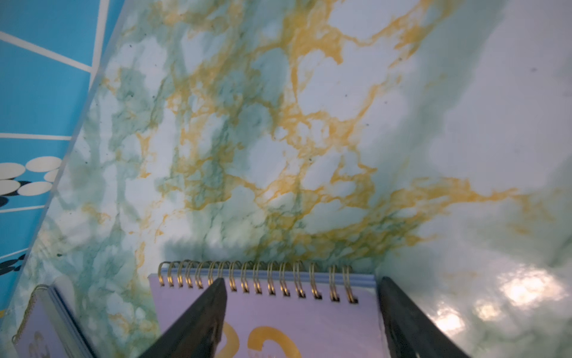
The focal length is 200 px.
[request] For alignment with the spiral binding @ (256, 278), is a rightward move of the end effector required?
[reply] No.
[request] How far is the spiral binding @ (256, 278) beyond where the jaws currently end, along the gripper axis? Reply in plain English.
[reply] Counting only the direction the gripper points, the spiral binding @ (256, 278) is ahead of the jaw tips by 1.1 centimeters.
